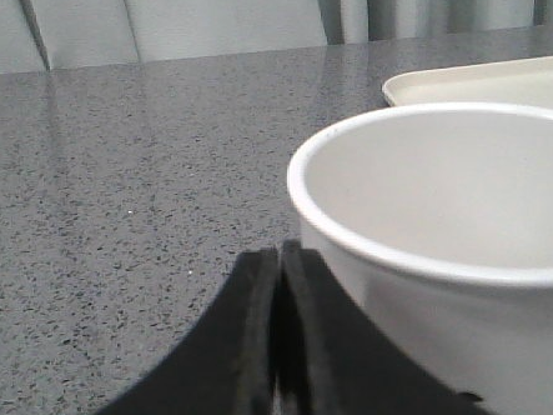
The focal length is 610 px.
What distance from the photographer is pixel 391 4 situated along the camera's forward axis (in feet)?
1.99

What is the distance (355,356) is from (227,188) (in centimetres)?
26.4

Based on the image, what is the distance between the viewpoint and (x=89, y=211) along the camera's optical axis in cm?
33.0

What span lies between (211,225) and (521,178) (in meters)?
0.16

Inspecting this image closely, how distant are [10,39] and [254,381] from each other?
0.57 m

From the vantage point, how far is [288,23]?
589 millimetres

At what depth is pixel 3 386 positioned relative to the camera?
8.74 inches

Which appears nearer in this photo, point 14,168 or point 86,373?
point 86,373

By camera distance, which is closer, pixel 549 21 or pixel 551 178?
pixel 551 178

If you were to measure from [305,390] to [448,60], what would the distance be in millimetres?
490

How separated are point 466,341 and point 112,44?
0.53m

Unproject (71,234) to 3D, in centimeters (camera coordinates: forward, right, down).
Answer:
(31.0, -10.2, 1.3)

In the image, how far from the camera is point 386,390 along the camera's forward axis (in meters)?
0.07

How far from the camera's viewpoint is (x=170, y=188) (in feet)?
1.14

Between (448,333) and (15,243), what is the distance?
24.5 cm

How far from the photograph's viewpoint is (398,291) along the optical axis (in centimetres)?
12.4

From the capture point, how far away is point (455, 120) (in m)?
0.19

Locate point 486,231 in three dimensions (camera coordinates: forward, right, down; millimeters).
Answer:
(197, 67, 8)

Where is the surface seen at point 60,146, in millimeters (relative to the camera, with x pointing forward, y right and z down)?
(416, -147, -41)

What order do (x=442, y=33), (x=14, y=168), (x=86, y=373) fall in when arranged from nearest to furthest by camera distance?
(x=86, y=373), (x=14, y=168), (x=442, y=33)

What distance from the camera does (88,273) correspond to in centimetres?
27.9

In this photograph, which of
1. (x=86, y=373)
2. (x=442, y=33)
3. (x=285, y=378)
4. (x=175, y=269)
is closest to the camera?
(x=285, y=378)

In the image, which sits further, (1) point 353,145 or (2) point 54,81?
(2) point 54,81
